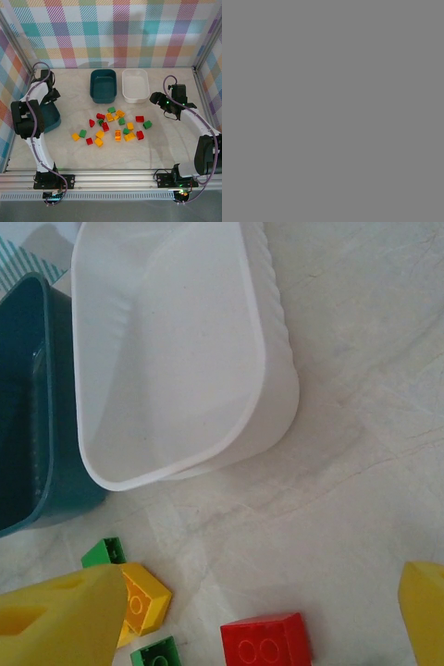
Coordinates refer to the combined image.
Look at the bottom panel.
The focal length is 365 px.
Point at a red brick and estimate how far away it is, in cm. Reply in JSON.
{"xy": [266, 643], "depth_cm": 20.7}
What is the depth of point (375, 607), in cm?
19.8
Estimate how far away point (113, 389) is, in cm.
29.4
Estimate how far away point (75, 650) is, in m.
0.070
